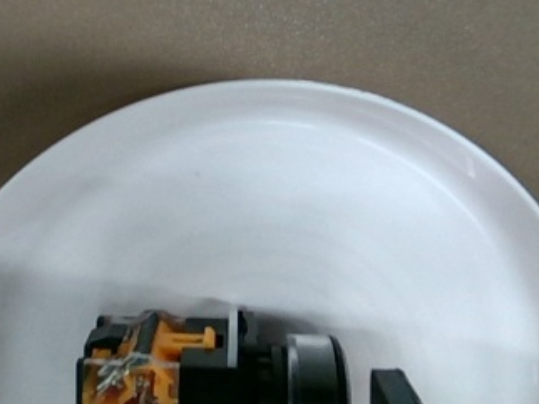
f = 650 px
[request] how far is the orange switch seen at [210, 401] off the gripper centerline, left or right (centimeters)? Answer in a sentence.
[reply] Measured sideways from the fingers, the position of the orange switch seen at [210, 401] is 0.8 cm to the right.
[request] how far ahead along the gripper direction is the white plate seen at [385, 212]
Answer in centimeters. Answer in a sentence.
[reply] The forward distance from the fingertips along the approach axis to the white plate seen at [385, 212] is 1.7 cm.
[request] Hand frame: the white plate seen at [385, 212]'s up/down offset from the tool axis (centimeters)? Answer in a sentence.
[reply] Aligning the fingers with the white plate seen at [385, 212], as seen in the wrist camera, takes a vertical move of 4.0 cm up.
